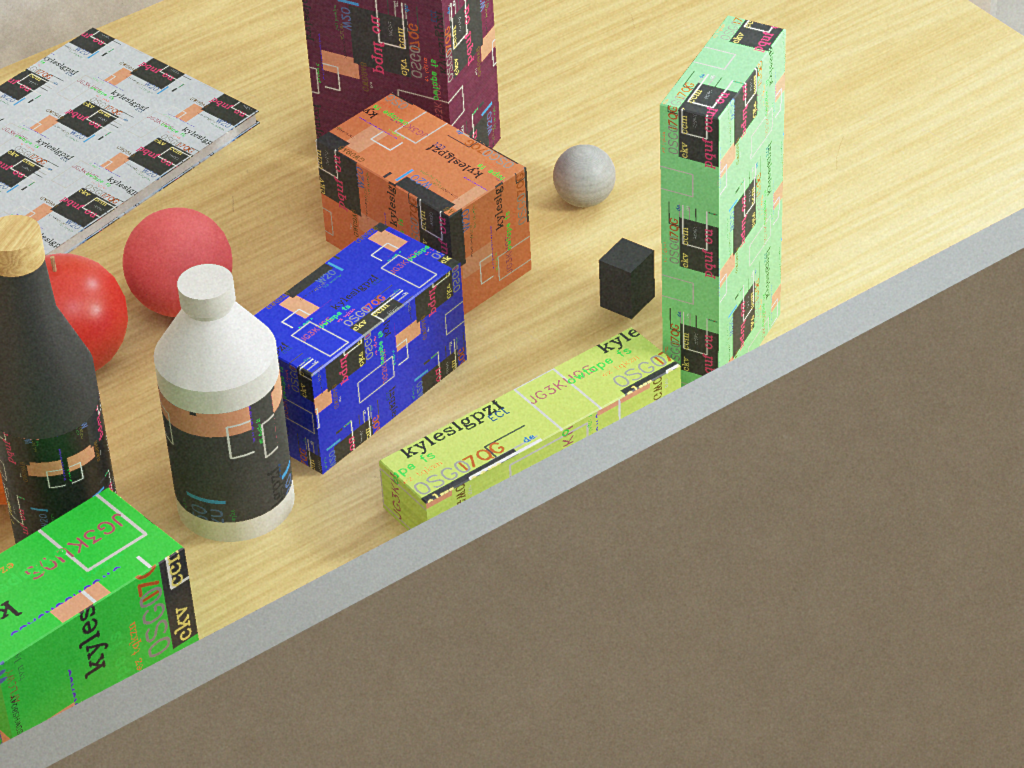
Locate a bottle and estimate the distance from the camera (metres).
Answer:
[44,393], 1.605 metres

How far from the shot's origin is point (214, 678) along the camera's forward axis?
1122 millimetres

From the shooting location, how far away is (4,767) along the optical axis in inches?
43.05

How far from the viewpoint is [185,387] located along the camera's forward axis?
1651 mm

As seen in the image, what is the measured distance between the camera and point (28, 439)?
162.3 centimetres

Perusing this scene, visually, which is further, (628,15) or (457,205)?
(628,15)

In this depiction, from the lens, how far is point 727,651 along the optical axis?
1317mm

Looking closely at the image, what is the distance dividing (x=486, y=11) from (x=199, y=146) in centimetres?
21.4

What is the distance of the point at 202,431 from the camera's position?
5.474 ft

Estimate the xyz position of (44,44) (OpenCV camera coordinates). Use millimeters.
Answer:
(-347, -252, 2266)

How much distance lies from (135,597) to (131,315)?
0.32 meters

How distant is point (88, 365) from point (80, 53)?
503mm

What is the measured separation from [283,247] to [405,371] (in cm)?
17.8

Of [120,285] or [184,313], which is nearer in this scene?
[184,313]

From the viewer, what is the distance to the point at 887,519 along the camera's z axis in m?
1.34

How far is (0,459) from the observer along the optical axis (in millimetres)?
1651

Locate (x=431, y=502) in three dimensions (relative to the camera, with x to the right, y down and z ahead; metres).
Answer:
(-0.044, 0.065, 1.688)

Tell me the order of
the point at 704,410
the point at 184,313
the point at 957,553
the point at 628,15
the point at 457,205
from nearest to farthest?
the point at 704,410, the point at 957,553, the point at 184,313, the point at 457,205, the point at 628,15

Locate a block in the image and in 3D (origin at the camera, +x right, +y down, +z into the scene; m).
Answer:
(627, 278), at (0.069, -0.063, 1.835)
